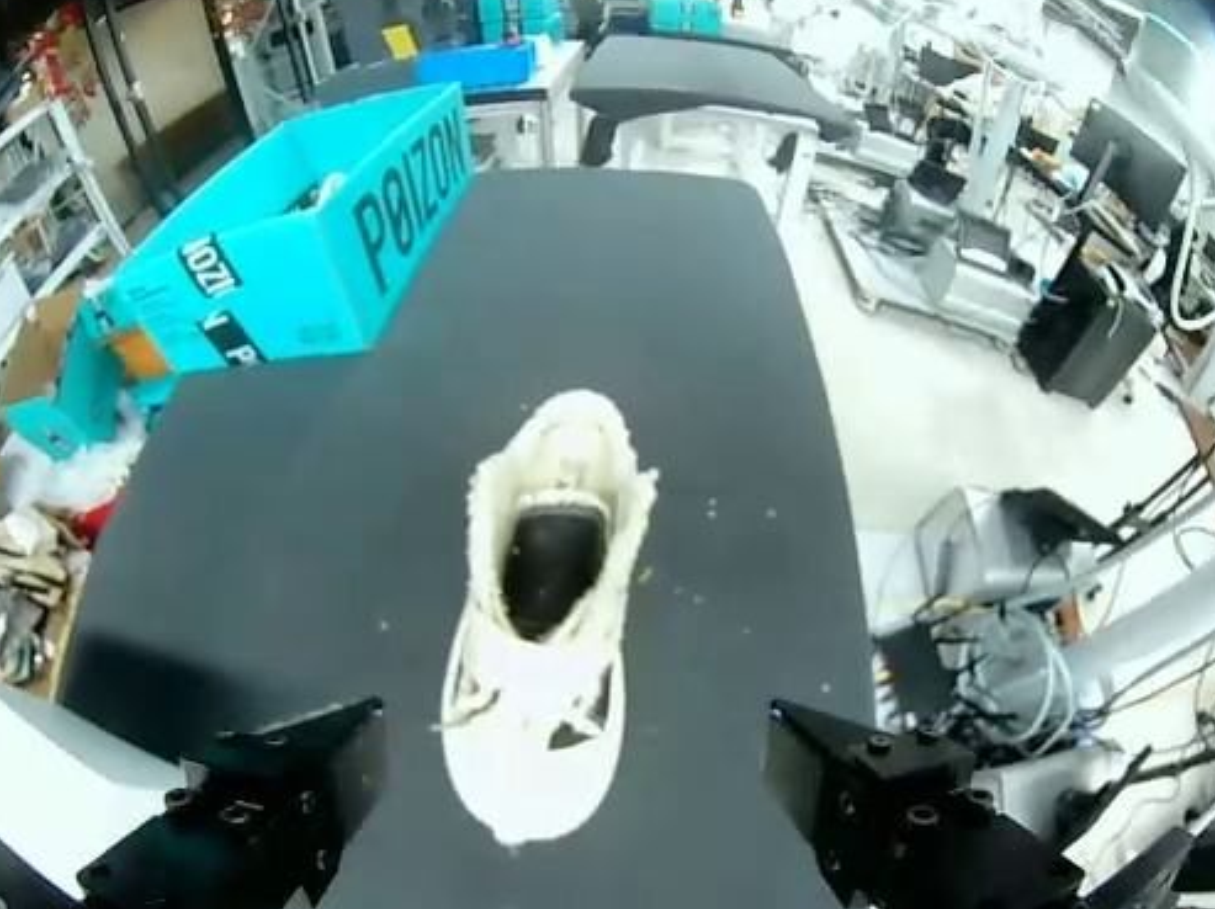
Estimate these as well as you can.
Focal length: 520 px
1. Which direction should a lid resting on the shoebox at <294, 254> be shifted in the image to cover the insole at <555, 553> instead, left or right?
A: right
B: left
A
2. If the shoebox at <294, 254> were packed so it is in the same image column as the insole at <555, 553>, would that mean pushing it right?
A: no
B: yes
B
